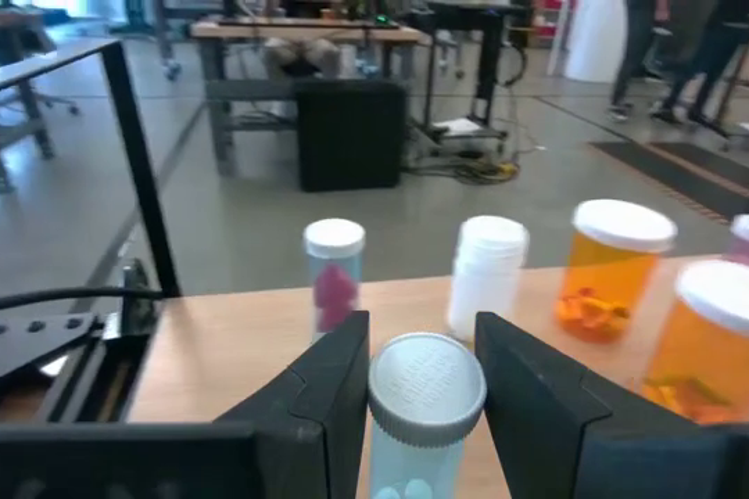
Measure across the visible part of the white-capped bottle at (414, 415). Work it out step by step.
Actual span ≈ 2.1 cm
Opposite edges: (373, 415), (480, 415)
Span in the image = 480 − 373 = 107 px
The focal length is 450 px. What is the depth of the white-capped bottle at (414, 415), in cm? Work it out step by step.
Distance = focal length × actual span / span in the image = 450 × 2.1 / 107 = 8.8 cm
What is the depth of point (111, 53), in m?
0.201
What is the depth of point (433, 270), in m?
1.918
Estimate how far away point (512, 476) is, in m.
0.084
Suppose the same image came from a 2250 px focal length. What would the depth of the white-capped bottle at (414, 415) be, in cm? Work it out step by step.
Distance = focal length × actual span / span in the image = 2250 × 2.1 / 107 = 44.2 cm
